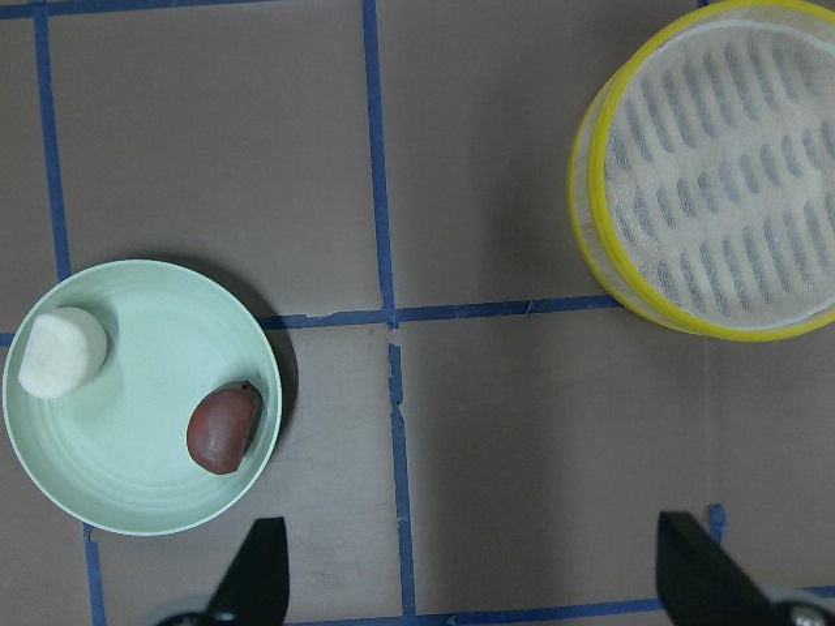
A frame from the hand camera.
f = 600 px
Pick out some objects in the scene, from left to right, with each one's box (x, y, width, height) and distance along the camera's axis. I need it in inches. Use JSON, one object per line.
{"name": "light green plate", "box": [3, 261, 279, 274], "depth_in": 17.8}
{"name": "white marshmallow-shaped object", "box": [18, 306, 89, 93], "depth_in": 16.3}
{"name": "yellow rimmed white basket", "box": [569, 0, 266, 340], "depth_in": 16.6}

